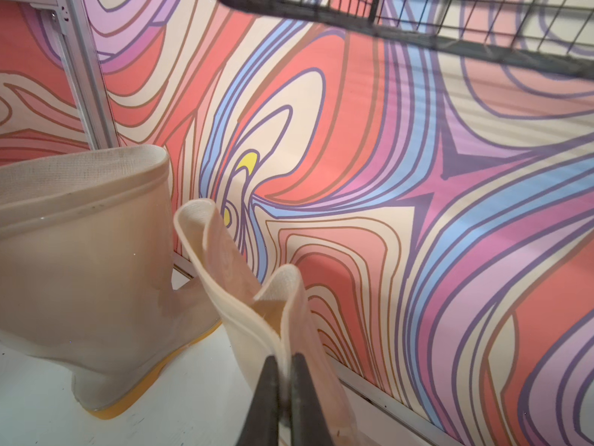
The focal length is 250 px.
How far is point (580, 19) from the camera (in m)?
0.157
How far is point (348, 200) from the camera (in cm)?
29.0
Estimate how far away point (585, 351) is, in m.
0.228
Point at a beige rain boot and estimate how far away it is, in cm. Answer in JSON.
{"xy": [56, 263], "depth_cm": 18.2}
